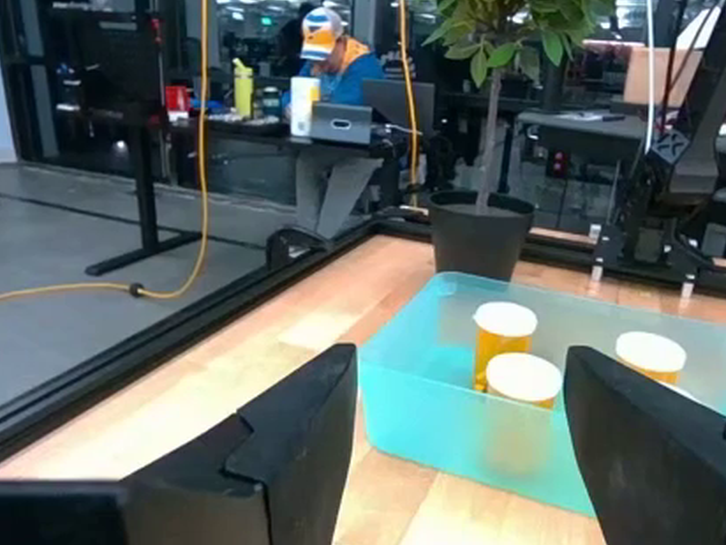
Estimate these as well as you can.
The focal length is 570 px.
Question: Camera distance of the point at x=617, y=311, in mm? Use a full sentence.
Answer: In this image, the depth of the point at x=617, y=311 is roughly 440 mm.

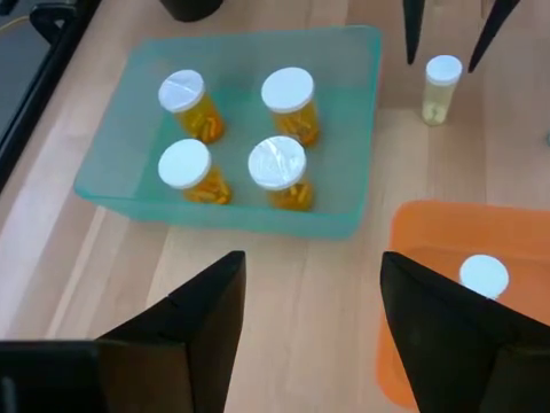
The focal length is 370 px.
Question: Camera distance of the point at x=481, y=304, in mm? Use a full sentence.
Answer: In this image, the depth of the point at x=481, y=304 is roughly 72 mm.

